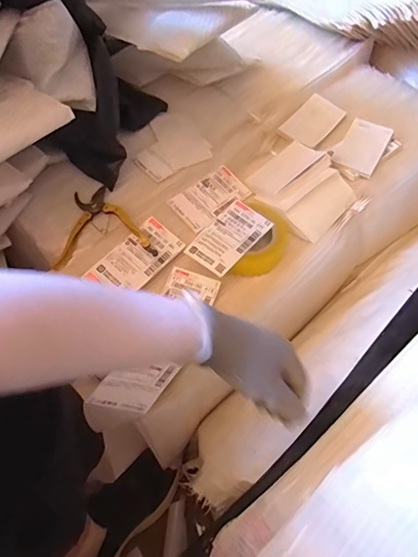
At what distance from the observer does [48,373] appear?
28.9cm

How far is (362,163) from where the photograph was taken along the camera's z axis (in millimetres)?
754

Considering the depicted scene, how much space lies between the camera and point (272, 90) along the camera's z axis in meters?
0.830

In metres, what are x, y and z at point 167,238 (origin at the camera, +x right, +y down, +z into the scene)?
(-0.065, -0.063, 0.659)

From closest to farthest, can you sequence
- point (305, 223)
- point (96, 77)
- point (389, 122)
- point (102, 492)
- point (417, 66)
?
point (102, 492) → point (96, 77) → point (305, 223) → point (389, 122) → point (417, 66)

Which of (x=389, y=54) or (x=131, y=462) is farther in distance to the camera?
(x=389, y=54)

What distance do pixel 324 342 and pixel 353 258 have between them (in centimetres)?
18.1

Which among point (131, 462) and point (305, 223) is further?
point (305, 223)

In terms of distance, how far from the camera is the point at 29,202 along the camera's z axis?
2.217 feet

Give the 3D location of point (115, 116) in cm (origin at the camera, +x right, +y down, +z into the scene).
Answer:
(-14.2, -24.6, 63.8)

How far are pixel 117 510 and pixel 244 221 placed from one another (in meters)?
0.449

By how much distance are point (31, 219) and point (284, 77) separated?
559mm

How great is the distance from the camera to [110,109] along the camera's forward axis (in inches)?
24.87

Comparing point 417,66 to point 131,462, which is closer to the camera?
point 131,462

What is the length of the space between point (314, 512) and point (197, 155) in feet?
1.900

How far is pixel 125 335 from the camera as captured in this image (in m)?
0.304

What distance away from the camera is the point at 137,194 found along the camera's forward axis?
71.0 cm

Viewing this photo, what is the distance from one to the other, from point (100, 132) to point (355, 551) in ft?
1.985

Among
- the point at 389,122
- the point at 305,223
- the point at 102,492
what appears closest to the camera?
the point at 102,492

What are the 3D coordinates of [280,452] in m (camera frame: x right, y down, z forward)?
(0.088, 0.215, 0.519)

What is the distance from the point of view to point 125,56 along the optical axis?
28.76 inches

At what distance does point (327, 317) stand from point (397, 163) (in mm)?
311

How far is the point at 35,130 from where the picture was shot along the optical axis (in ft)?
1.678
